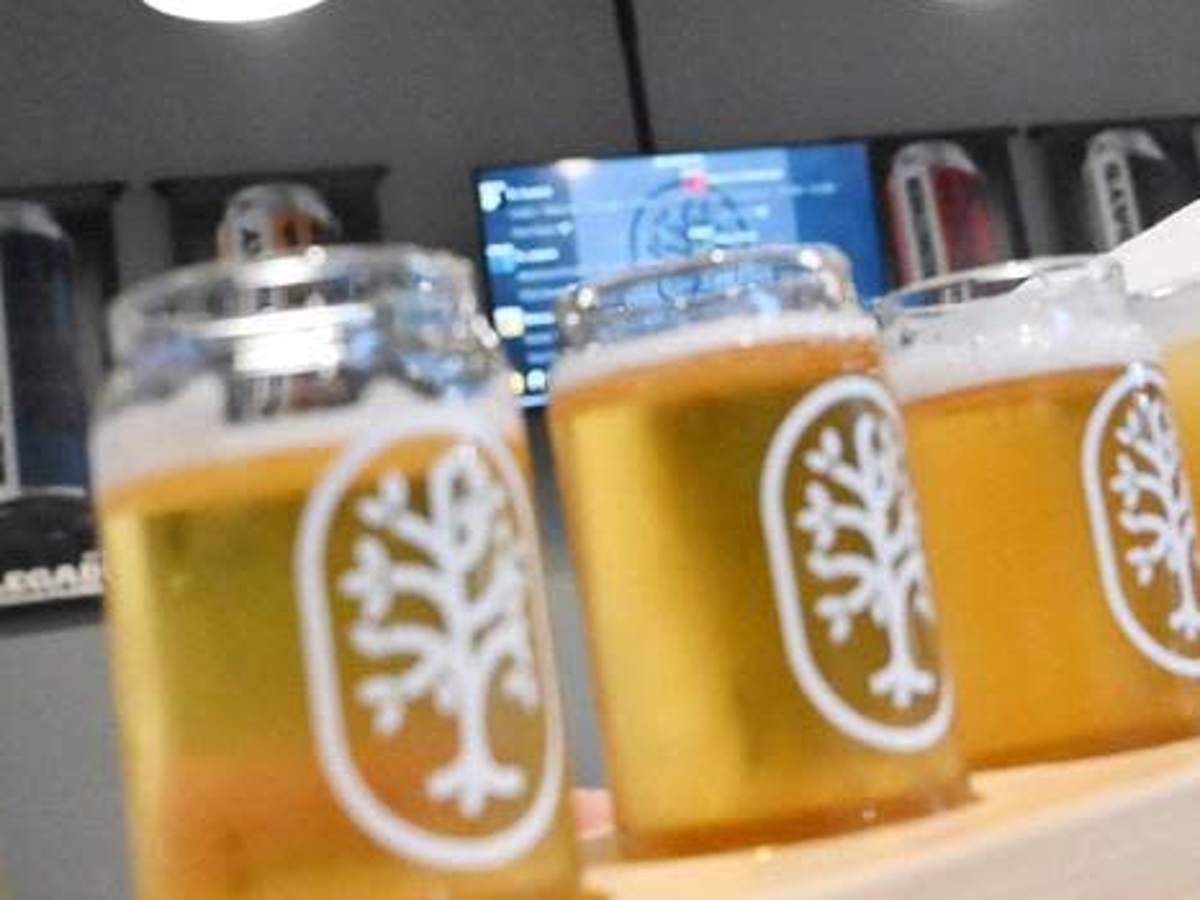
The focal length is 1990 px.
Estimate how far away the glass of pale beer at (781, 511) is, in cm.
62.0
